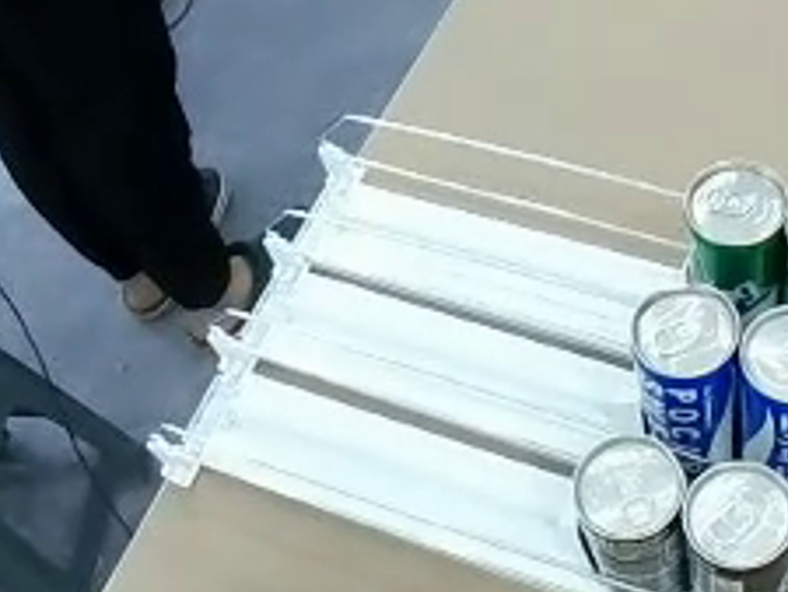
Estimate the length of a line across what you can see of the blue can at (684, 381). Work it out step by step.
Physical size: about 4.6 cm
Edges: (639, 381), (737, 381)
Size in pixels = 737 - 639 = 98 px
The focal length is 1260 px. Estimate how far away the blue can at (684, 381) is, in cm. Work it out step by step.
Distance = focal length * physical size / size in pixels = 1260 * 4.6 / 98 = 59.1 cm
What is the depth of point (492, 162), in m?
0.813
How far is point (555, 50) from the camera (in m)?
0.849
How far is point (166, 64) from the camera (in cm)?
142.6
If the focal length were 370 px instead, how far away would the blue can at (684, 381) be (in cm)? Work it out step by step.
Distance = focal length * physical size / size in pixels = 370 * 4.6 / 98 = 17.4 cm
